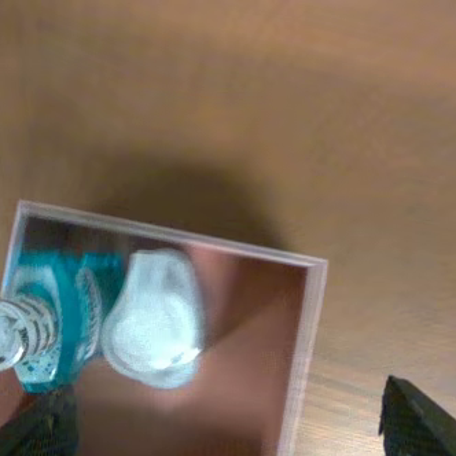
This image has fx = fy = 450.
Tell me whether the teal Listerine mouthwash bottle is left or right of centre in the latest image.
left

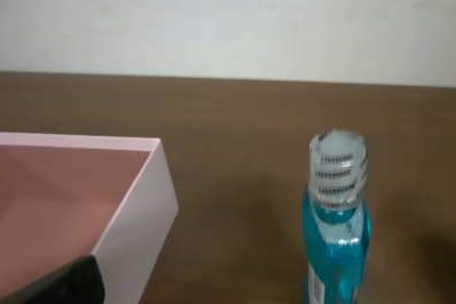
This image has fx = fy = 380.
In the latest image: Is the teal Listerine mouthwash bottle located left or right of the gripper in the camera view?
right

